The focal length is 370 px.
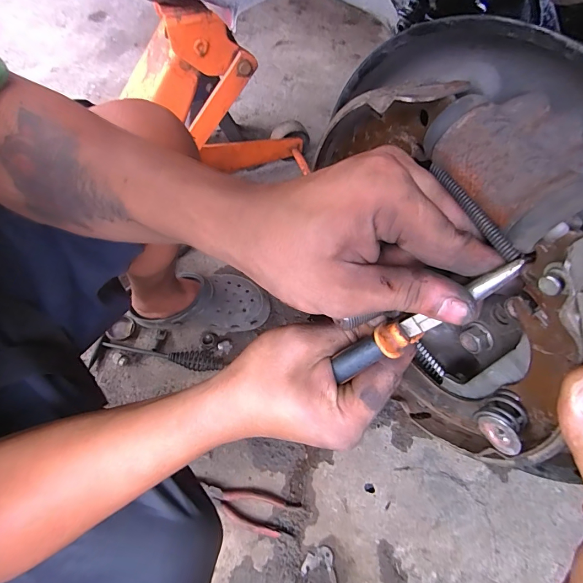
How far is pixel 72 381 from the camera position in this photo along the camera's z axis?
1.175 feet

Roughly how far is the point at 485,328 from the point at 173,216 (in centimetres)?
18.7

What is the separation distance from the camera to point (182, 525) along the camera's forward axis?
32.1 centimetres

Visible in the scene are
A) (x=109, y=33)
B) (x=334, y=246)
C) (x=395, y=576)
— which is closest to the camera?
(x=334, y=246)

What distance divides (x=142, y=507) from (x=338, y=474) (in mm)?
380

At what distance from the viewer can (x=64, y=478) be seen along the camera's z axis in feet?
0.741

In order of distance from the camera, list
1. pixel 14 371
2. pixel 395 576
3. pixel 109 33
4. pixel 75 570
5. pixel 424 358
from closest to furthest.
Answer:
pixel 424 358 → pixel 75 570 → pixel 14 371 → pixel 395 576 → pixel 109 33

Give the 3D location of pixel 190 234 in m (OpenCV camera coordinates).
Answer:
(-0.054, -0.030, 0.192)

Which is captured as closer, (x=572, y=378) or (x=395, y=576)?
(x=572, y=378)

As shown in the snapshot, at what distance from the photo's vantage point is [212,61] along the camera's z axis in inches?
21.03

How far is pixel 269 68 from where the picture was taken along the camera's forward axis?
1.178m

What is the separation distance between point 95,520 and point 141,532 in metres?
0.083

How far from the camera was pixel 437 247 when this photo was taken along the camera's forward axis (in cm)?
15.2

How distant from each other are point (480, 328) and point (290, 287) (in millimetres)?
123

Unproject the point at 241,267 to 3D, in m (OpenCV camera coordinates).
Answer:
(-0.025, -0.012, 0.181)

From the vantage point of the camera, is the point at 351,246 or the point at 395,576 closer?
the point at 351,246

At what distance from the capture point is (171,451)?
8.99 inches

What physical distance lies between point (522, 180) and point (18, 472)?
30.8 cm

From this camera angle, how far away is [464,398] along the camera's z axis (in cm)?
21.8

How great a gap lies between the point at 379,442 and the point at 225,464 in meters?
0.265

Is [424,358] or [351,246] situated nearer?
[351,246]

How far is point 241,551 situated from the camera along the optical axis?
1.848ft

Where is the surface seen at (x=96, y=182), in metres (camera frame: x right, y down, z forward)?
(-0.114, -0.064, 0.209)
